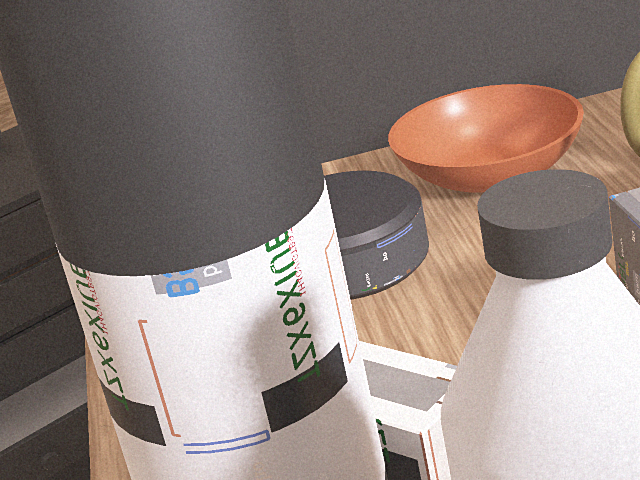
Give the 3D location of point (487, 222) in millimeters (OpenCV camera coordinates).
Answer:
(38, -4, 305)

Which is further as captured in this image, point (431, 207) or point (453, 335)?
point (431, 207)

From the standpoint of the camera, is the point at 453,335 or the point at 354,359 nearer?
the point at 354,359

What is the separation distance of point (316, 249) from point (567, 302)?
120 mm

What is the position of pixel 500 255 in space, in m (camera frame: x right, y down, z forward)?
(0.041, 0.004, 0.306)

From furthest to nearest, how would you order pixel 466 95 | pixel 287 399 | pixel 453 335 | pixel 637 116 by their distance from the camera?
pixel 466 95 > pixel 637 116 > pixel 453 335 > pixel 287 399

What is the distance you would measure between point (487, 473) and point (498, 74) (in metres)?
0.740

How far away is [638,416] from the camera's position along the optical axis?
0.309 m

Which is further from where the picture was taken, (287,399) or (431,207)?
(431,207)

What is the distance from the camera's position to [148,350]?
0.404m

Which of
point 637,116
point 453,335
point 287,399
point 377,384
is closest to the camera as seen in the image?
point 287,399

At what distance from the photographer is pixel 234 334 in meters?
0.400

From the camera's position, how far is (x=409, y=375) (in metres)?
0.533

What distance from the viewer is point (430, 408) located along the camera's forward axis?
1.675 feet

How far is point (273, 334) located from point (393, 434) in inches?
4.75

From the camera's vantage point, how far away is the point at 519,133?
0.784 m

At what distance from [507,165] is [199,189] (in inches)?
13.88

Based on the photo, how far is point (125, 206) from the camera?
14.94 inches

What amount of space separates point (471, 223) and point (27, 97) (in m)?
0.376

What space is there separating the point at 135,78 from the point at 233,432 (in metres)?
0.119

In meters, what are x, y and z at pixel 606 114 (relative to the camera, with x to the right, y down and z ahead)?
(0.173, -0.076, 0.803)

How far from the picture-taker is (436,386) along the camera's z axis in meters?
0.523

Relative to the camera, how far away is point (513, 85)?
790 mm
